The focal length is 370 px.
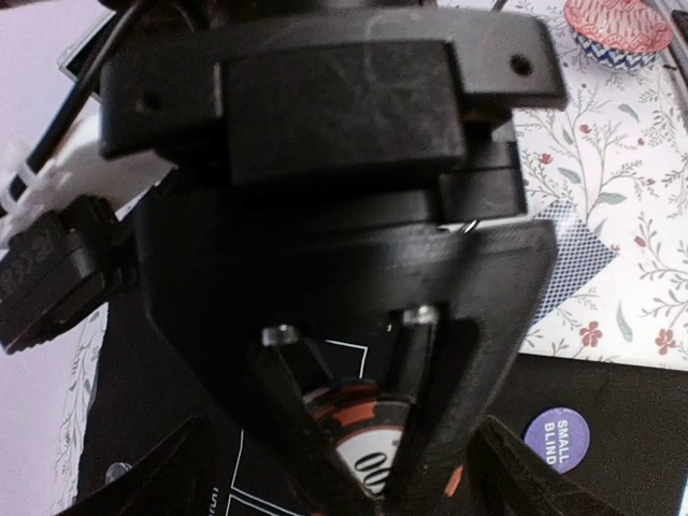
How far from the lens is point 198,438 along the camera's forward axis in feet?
0.27

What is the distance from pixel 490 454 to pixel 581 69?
39.3cm

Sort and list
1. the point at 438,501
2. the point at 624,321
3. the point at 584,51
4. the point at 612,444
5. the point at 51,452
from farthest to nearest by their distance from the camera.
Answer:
1. the point at 51,452
2. the point at 584,51
3. the point at 624,321
4. the point at 612,444
5. the point at 438,501

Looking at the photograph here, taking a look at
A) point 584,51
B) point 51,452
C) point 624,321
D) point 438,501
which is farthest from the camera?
point 51,452

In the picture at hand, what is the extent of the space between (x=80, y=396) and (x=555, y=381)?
0.54 meters

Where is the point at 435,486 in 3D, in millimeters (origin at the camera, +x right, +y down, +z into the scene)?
(21, 52, 68)

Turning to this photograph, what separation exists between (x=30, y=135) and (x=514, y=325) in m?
0.53

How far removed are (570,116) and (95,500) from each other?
39.4cm

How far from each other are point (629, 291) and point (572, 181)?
0.10 m

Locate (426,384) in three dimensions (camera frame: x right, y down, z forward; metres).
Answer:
(0.016, 0.025, 0.066)

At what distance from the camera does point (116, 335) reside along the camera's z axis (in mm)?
376

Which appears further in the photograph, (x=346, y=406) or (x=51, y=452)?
(x=51, y=452)

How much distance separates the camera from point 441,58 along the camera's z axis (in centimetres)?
3.6

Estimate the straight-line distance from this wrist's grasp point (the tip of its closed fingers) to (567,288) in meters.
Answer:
0.19

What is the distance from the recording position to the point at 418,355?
93mm

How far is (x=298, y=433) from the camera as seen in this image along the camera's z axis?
0.06 metres

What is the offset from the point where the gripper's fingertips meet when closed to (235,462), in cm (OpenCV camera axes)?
(-8.9, 12.6, 17.4)

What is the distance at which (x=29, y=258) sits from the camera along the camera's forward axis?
6.6 cm

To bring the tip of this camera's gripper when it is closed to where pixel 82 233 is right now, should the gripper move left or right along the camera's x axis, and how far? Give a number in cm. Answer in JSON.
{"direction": "left", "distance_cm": 6.1}

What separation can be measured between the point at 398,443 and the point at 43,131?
525 millimetres

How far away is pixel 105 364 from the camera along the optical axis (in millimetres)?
371

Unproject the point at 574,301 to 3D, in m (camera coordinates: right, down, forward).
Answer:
(0.169, 0.035, 0.227)

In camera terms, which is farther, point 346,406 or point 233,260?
point 346,406

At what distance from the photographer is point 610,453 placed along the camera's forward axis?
0.567 feet

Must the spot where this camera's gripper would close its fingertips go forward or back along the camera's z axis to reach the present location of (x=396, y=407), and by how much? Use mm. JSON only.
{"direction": "back", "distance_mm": 20}

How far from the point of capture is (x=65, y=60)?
0.652ft

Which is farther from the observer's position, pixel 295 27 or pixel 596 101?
pixel 596 101
